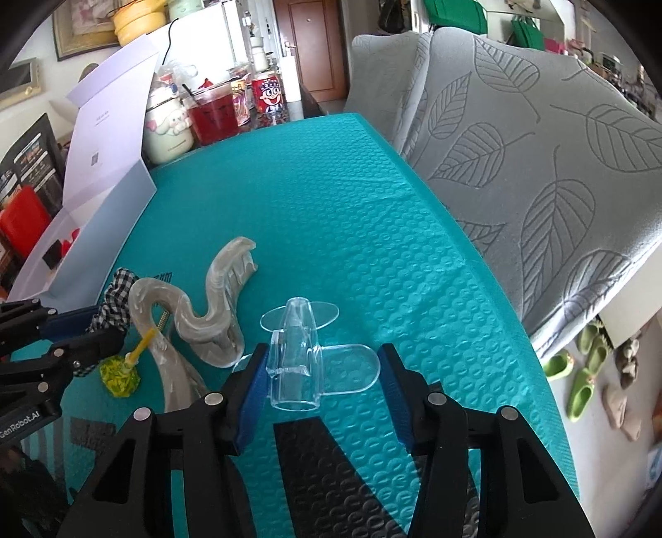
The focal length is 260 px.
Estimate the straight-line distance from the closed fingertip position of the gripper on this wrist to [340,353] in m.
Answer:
0.007

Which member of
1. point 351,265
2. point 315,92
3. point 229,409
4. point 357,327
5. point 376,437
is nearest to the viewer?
point 229,409

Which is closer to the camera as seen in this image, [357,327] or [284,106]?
[357,327]

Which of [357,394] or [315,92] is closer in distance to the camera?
[357,394]

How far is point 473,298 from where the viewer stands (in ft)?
0.428

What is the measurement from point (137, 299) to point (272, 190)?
0.162m

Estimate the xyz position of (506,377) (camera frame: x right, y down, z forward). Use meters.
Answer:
(0.093, 0.049, 0.100)

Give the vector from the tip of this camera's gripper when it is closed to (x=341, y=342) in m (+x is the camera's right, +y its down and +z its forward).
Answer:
(0.007, -0.004, 0.004)

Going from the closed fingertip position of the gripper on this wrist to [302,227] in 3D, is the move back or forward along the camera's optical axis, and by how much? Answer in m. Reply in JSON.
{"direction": "forward", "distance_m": 0.061}

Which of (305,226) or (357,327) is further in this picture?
(305,226)

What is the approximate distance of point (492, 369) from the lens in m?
0.105

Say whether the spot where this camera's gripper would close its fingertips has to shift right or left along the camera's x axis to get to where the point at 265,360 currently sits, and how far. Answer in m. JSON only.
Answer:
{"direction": "left", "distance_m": 0.027}

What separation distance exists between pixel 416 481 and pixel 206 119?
1.610 feet

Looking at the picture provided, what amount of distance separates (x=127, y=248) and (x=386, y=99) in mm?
668

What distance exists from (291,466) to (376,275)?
4.61 inches

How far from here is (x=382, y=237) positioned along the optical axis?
0.171 meters

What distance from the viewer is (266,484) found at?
9.1cm

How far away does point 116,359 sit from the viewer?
0.369 feet

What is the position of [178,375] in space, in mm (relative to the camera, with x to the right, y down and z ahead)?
(-66, 42, 96)

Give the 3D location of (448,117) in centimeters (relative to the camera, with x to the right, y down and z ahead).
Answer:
(18.6, -25.0, 29.4)

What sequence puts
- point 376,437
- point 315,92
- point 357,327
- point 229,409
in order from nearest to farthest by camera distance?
point 229,409 → point 376,437 → point 357,327 → point 315,92

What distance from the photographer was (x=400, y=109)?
496 millimetres

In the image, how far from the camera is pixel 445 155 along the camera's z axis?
1.034 feet

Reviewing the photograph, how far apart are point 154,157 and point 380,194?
41.2 centimetres

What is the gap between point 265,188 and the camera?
232mm

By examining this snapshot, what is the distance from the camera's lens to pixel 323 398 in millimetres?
116

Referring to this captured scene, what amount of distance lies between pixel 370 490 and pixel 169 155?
51.7cm
